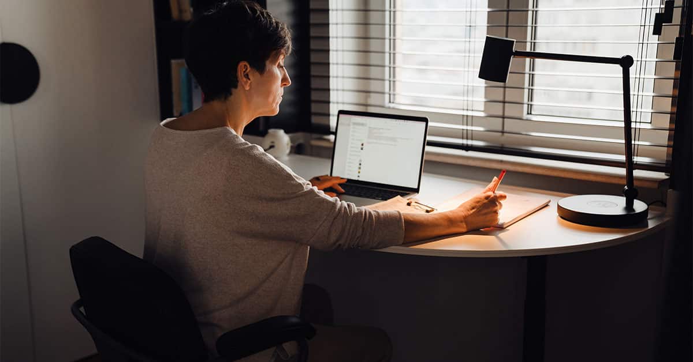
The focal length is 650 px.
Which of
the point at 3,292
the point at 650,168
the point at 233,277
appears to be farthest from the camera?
the point at 3,292

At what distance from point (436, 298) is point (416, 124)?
0.70 m

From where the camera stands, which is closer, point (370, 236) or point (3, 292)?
point (370, 236)

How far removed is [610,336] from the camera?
2.04 meters

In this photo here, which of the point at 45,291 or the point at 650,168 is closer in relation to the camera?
the point at 650,168

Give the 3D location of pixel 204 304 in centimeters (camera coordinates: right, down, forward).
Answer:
(-31, 27, 142)

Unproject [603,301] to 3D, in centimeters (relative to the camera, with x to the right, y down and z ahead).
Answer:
(80, 38, 203)

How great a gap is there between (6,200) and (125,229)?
48cm

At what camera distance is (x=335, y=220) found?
1.43 metres

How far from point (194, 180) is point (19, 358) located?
1481mm

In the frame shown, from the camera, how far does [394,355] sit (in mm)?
2490

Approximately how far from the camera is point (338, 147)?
2.15 metres

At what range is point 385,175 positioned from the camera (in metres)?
2.05

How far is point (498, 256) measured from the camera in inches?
59.5

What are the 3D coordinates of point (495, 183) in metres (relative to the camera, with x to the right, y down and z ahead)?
(0.40, 0.01, 1.77)

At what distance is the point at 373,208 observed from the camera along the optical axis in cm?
181

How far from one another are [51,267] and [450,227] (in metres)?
1.58

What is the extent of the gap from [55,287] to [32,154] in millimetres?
516

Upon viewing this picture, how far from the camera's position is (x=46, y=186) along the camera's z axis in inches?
92.6

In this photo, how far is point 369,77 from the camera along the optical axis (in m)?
2.61

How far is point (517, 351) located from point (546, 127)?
77cm

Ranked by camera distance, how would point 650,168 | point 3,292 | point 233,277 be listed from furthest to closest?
1. point 3,292
2. point 650,168
3. point 233,277

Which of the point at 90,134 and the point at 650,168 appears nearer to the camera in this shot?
the point at 650,168
